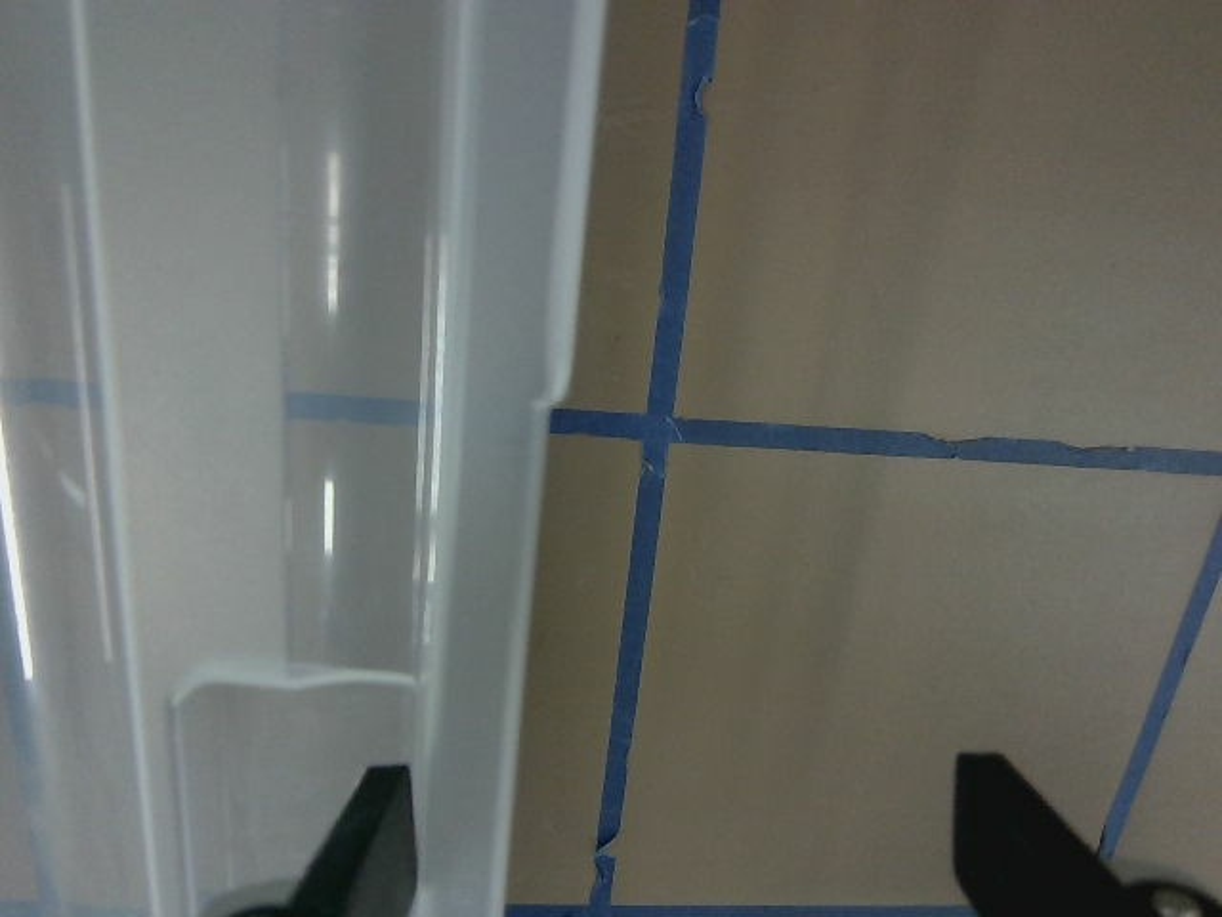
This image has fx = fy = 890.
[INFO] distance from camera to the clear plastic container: 11.8 in
